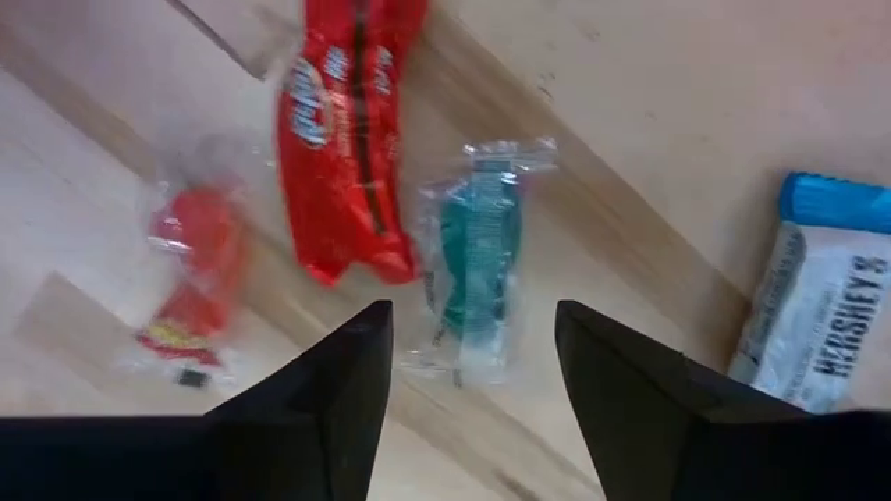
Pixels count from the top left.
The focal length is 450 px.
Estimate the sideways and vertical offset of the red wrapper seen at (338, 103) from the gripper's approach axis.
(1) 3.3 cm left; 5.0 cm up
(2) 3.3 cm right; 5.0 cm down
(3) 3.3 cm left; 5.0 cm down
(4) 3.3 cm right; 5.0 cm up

(1) 3.3 cm left; 5.0 cm up

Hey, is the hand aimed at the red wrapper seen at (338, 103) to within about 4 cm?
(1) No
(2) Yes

(1) No

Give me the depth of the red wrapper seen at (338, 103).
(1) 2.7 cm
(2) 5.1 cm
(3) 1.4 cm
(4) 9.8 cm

(4) 9.8 cm

